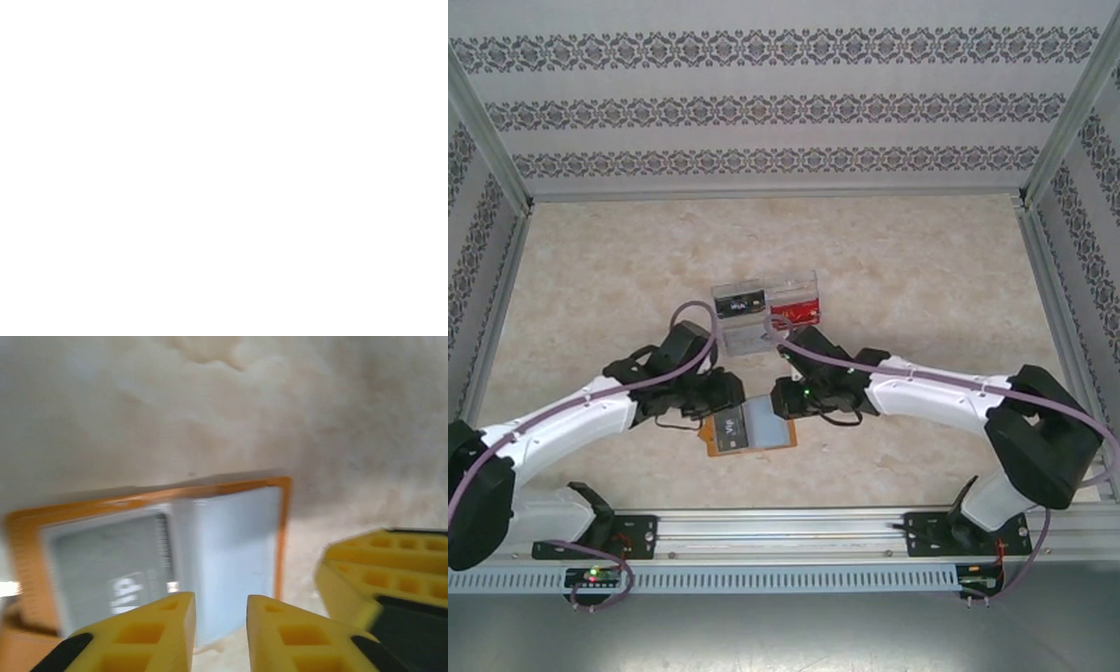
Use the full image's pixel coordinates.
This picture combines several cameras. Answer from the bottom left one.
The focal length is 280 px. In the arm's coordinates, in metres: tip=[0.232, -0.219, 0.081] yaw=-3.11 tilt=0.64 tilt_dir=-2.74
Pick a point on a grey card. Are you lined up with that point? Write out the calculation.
Grey card: at (105, 568)
Where the gripper would land if lowered straight down: (154, 550)
Offset right in the image ≈ -0.024 m
Offset up in the image ≈ -0.003 m
Image right, in the arm's axes = (cos(yaw), sin(yaw)) = (cos(-3.11), sin(-3.11)) = (-1.000, -0.032)
Image up, in the arm's axes = (-sin(yaw), cos(yaw)) = (0.032, -1.000)
Move = offset right · image right + offset up · image up = -0.024 · (-1.000, -0.032) + (-0.003) · (0.032, -1.000) = (0.024, 0.004) m
New position = tip + move = (0.232, -0.219) + (0.024, 0.004) = (0.256, -0.215) m
Distance to move = √(0.024² + 0.004²) = 0.024 m
Lined up (within 0.02 m)? 0.024 ≥ 0.02, so no
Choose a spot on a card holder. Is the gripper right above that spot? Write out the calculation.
Card holder: at (231, 539)
Where the gripper would land if lowered straight down: (154, 550)
Offset right in the image ≈ 0.047 m
Offset up in the image ≈ -0.002 m
Image right, in the arm's axes = (cos(yaw), sin(yaw)) = (cos(-3.11), sin(-3.11)) = (-1.000, -0.032)
Image up, in the arm's axes = (-sin(yaw), cos(yaw)) = (0.032, -1.000)
Move = offset right · image right + offset up · image up = 0.047 · (-1.000, -0.032) + (-0.002) · (0.032, -1.000) = (-0.047, 0.000) m
New position = tip + move = (0.232, -0.219) + (-0.047, 0.000) = (0.185, -0.219) m
Distance to move = √((-0.047)² + 0.000²) = 0.047 m
Lined up (within 0.02 m)? 0.047 ≥ 0.02, so no
